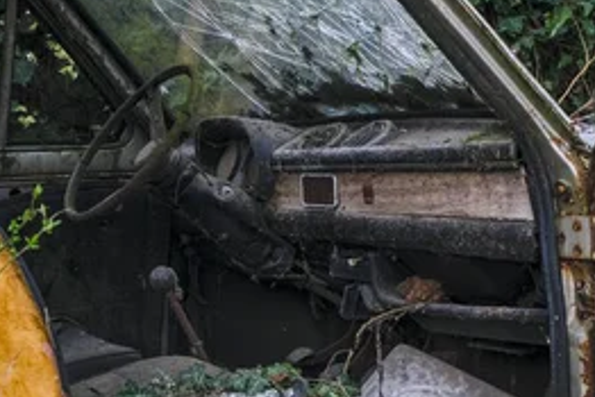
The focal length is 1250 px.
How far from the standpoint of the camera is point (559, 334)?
254 cm

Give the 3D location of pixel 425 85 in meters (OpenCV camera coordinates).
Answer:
(0.31, -0.27, 3.00)

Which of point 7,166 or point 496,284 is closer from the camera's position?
point 496,284

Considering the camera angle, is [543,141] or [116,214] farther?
[116,214]

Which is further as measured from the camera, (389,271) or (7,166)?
(7,166)

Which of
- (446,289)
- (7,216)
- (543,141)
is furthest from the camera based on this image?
(7,216)

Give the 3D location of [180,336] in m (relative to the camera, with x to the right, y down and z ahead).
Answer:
(-0.36, 0.43, 3.88)

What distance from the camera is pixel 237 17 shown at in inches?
134

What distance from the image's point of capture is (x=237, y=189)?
356 centimetres

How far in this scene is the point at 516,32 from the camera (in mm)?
7035

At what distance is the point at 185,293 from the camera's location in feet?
12.8

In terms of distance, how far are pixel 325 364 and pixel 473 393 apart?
66 centimetres

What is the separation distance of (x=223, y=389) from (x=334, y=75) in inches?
40.7

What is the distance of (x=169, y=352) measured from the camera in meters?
3.85

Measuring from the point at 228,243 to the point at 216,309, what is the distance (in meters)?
0.31

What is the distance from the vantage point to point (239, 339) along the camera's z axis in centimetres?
382

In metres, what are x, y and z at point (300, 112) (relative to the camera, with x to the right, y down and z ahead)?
(0.01, -0.24, 3.49)

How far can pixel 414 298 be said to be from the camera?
10.1ft

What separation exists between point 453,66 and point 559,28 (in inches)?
169

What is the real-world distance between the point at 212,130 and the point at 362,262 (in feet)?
2.34

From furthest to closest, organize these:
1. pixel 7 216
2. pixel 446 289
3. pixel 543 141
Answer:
pixel 7 216, pixel 446 289, pixel 543 141

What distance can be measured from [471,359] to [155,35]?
4.57 ft

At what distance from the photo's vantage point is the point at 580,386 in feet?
8.29
